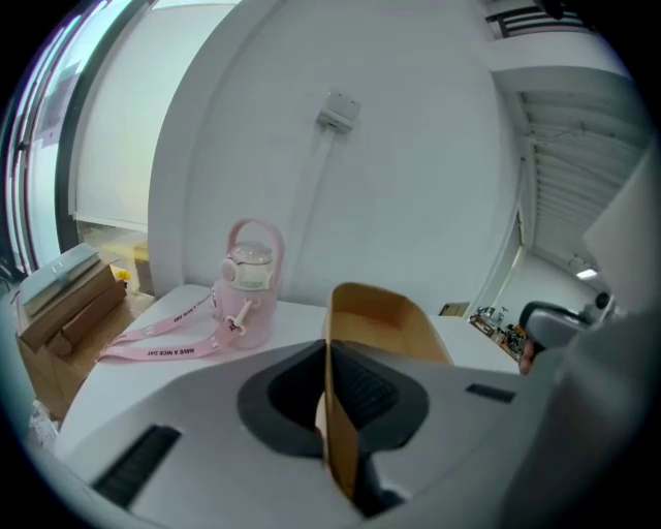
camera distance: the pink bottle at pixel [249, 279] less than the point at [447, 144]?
yes
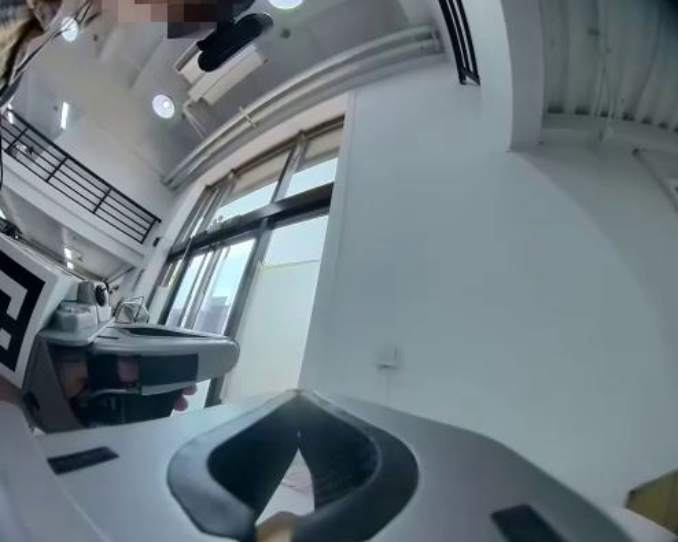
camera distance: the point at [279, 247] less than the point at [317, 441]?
no
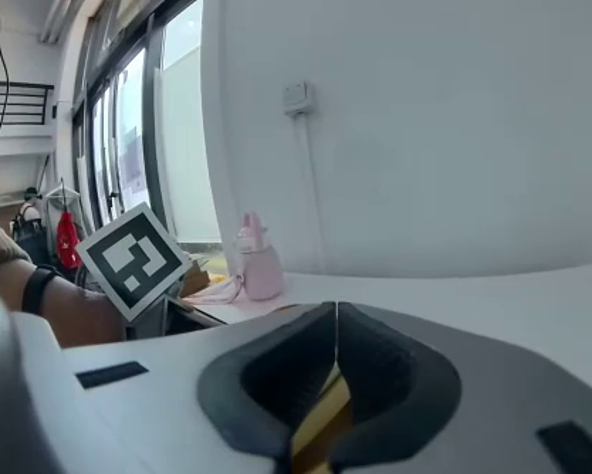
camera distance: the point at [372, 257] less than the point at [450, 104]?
no
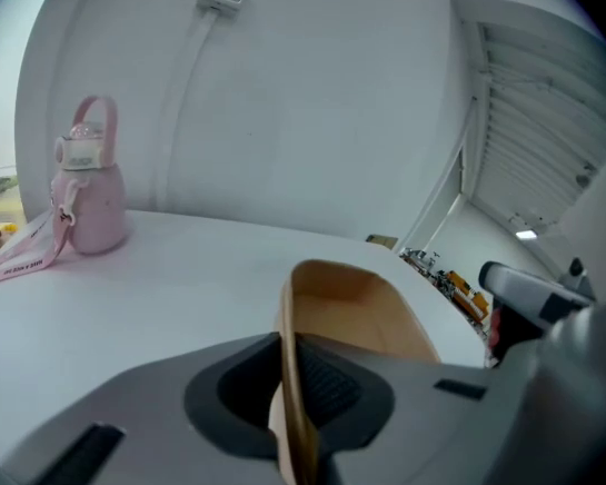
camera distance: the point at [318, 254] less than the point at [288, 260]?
no
